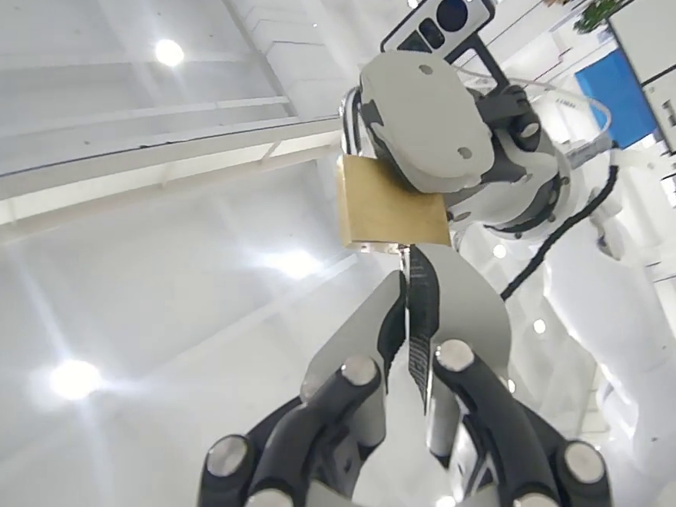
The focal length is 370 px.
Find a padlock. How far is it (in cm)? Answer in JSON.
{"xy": [390, 209], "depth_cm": 12.8}
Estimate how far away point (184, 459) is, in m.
2.314
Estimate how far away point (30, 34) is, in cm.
225.0
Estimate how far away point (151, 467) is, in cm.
219.4
